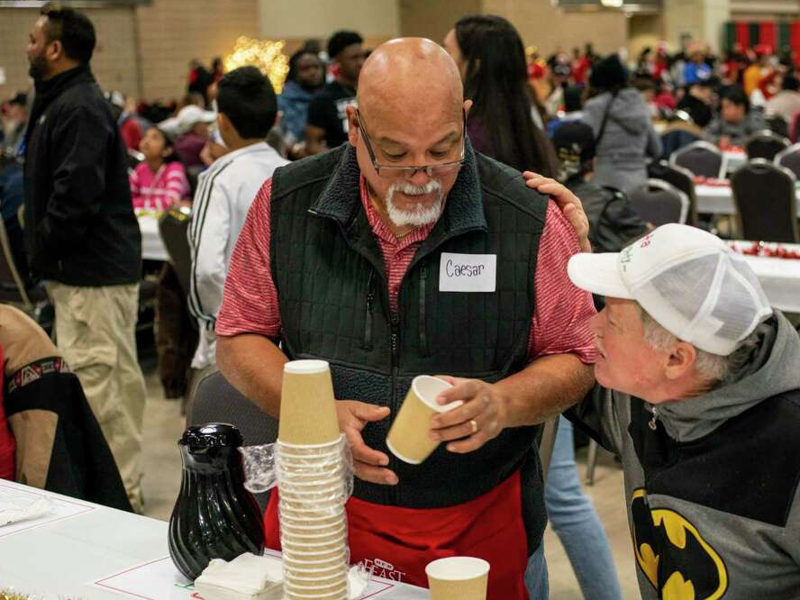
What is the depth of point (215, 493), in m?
1.746
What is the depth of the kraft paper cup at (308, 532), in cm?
155.5
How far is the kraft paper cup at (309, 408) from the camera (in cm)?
153.3
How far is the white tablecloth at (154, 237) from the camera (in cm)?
602.7
